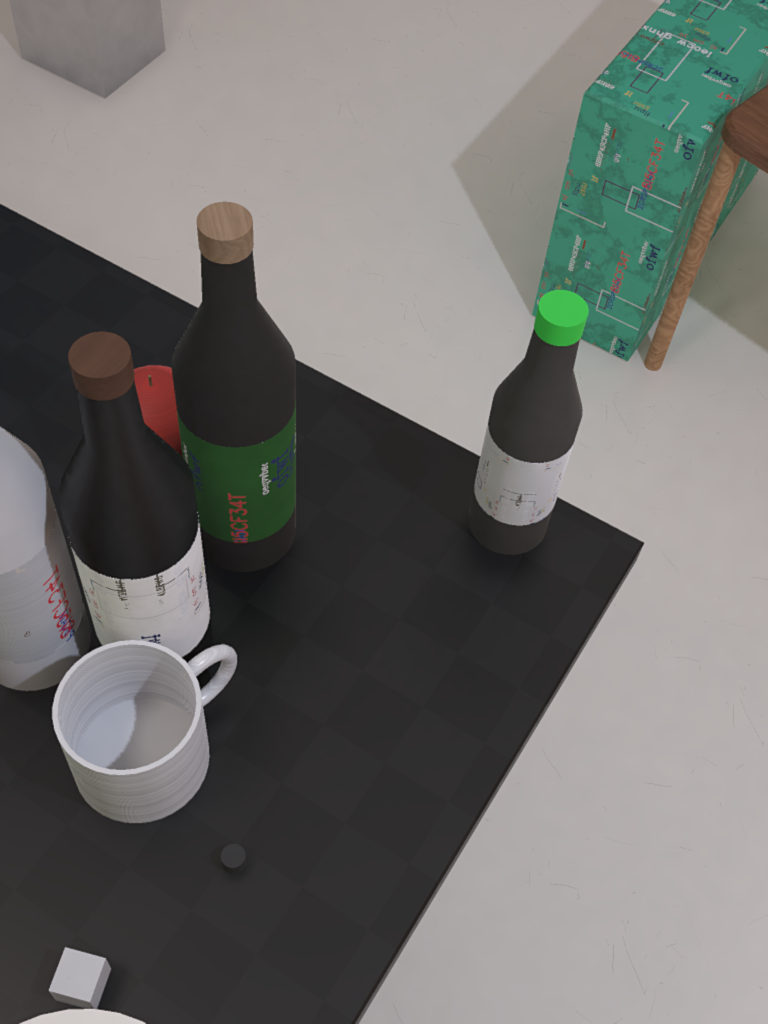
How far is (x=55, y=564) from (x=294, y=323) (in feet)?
4.04

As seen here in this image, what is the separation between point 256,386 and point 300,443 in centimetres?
22.7

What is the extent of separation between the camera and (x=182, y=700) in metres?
0.79

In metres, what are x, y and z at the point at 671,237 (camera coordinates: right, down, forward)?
(0.403, -0.385, 1.691)

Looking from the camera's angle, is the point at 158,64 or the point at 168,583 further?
the point at 158,64

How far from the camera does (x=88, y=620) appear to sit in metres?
0.84

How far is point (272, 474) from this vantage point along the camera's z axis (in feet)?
2.58

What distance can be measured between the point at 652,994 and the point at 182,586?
0.93m

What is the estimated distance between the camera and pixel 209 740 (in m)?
0.80

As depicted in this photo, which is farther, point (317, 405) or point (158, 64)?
point (158, 64)

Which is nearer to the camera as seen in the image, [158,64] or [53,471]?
[53,471]

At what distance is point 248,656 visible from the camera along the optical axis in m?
0.84

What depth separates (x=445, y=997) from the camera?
135.7 cm

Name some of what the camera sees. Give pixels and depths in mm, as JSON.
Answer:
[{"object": "block", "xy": [80, 979], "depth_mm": 688}]

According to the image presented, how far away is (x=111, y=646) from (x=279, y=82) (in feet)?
5.71

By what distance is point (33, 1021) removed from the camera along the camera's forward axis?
26.88 inches

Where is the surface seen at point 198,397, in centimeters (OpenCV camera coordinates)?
(-11.1, -6.8, 71.9)

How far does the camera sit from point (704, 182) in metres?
1.71
